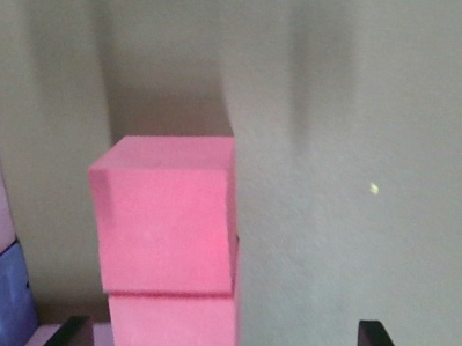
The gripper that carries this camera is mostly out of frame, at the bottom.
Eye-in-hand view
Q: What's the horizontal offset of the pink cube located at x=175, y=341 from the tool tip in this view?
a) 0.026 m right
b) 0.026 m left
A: b) 0.026 m left
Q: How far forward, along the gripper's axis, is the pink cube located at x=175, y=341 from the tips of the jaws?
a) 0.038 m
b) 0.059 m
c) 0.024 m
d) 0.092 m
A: a) 0.038 m
